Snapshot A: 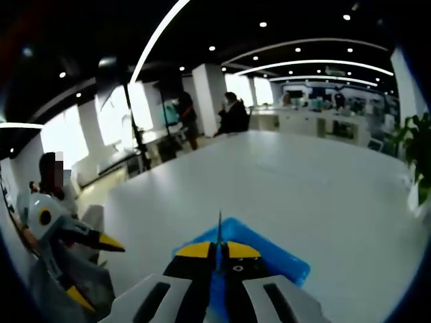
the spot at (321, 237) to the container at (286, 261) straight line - 119 mm
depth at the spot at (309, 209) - 280 mm
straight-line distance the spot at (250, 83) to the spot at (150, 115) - 3885 mm
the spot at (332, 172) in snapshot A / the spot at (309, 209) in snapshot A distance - 240 mm
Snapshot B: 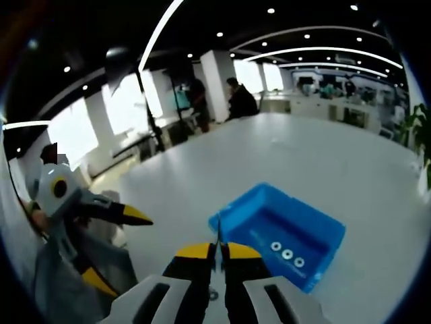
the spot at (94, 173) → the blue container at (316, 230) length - 4663 mm
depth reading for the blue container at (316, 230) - 164 mm
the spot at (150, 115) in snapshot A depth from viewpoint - 3554 mm
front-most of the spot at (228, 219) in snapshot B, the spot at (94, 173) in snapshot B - the spot at (228, 219) in snapshot B
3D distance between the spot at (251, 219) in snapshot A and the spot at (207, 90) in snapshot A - 3973 mm
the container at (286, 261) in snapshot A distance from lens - 157 mm
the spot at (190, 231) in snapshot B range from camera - 254 mm
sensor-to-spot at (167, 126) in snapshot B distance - 1931 mm
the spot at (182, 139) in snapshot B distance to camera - 2456 mm
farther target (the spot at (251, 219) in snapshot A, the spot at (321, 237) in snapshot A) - the spot at (251, 219) in snapshot A
